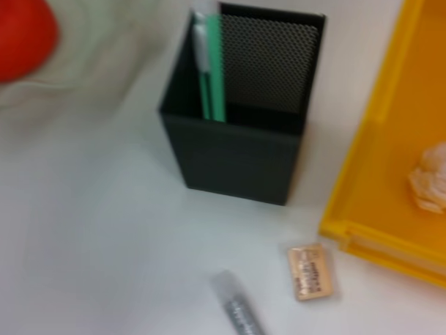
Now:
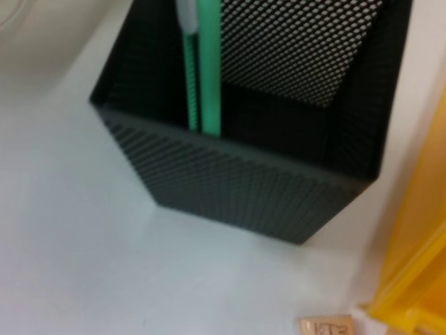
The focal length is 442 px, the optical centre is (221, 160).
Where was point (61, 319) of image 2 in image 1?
[129, 263]
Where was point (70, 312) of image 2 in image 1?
[135, 259]
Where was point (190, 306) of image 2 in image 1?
[214, 250]
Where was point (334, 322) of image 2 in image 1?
[309, 248]
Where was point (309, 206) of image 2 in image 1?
[279, 164]
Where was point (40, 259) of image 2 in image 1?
[112, 226]
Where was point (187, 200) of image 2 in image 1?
[207, 177]
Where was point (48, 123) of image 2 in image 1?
[109, 138]
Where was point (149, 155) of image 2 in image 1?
[185, 141]
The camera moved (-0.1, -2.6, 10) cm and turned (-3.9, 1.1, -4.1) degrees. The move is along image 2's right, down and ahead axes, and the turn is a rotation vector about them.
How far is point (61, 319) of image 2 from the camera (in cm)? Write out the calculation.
In image 1: (129, 263)
Lens distortion: small
Without the rotation = (129, 263) rotated by (3.9, -1.1, 4.1) degrees = (115, 225)
Shift in y = 225 - 319 = -94 px
Pixels from centre = 225 - 160 = 65 px
Depth = (focal length * move down - pixels from centre * move ahead) / shift = (442 * (-2.6) - 65 * 10) / (-94) = (-1149.2 - 650) / (-94) = -1799.2 / (-94) = 19.1 cm
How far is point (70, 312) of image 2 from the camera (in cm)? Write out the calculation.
In image 1: (135, 259)
Lens distortion: small
Without the rotation = (135, 259) rotated by (3.9, -1.1, 4.1) degrees = (122, 222)
Shift in y = 222 - 312 = -90 px
Pixels from centre = 222 - 160 = 62 px
Depth = (focal length * move down - pixels from centre * move ahead) / shift = (442 * (-2.6) - 62 * 10) / (-90) = (-1149.2 - 620) / (-90) = -1769.2 / (-90) = 19.7 cm
